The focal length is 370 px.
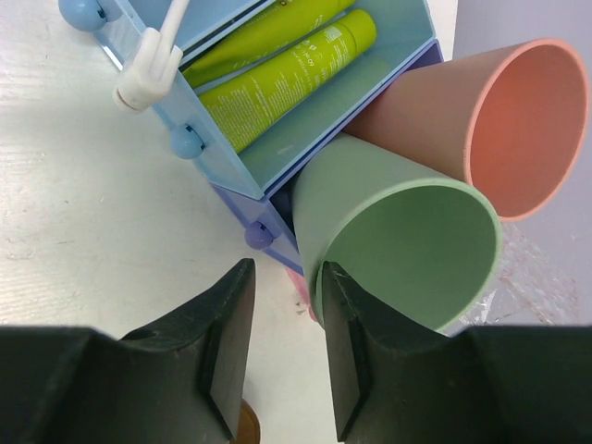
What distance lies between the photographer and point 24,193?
19.3cm

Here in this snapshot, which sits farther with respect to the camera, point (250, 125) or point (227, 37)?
point (250, 125)

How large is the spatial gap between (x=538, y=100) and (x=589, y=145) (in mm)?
168

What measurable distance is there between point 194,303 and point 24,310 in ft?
0.56

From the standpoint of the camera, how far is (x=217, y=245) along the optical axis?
26.4 cm

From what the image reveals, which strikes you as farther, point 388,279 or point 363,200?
point 388,279

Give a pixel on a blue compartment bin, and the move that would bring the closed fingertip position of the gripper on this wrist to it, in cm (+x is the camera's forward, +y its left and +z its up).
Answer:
[232,157], offset (2.5, 2.6, 4.9)

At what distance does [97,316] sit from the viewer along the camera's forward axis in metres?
0.23

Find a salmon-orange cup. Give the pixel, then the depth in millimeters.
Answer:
(518, 121), 215 millimeters

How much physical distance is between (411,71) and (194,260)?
18.8 cm

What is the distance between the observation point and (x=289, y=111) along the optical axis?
10.17 inches

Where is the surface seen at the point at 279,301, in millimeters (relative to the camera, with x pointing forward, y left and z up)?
(306, 12, -67)

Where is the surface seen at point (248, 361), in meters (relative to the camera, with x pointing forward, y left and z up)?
(0.301, 0.038, -0.117)

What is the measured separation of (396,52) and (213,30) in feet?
0.45

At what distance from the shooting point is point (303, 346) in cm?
33.3

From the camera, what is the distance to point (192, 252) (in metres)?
0.25

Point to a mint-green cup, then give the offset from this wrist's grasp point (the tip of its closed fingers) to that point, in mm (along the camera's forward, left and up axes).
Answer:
(398, 240), offset (58, -62, 7)

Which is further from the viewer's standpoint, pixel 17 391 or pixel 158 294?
pixel 158 294

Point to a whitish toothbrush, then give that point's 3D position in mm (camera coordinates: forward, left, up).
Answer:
[153, 65], at (132, 51, 57)

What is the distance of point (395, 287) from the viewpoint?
0.645 ft

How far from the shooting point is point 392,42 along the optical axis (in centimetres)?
25.7
